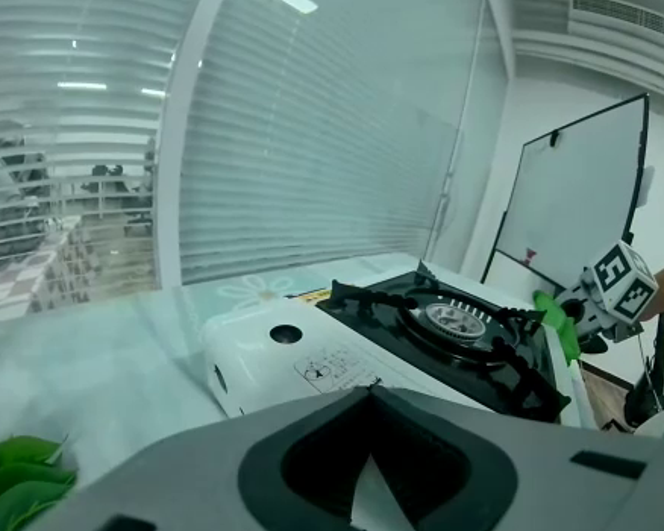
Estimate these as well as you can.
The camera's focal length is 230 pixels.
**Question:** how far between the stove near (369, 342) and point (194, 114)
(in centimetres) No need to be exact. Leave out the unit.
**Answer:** 40

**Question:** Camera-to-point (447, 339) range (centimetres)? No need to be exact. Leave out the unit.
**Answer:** 17

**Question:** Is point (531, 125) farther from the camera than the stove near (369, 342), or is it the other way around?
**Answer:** point (531, 125)

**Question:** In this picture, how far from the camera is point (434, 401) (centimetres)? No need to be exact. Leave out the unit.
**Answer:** 8

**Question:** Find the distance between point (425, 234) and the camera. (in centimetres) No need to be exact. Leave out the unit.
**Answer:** 108

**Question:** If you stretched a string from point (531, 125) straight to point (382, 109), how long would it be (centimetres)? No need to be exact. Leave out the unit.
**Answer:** 205

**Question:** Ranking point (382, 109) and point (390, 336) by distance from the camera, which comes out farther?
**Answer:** point (382, 109)

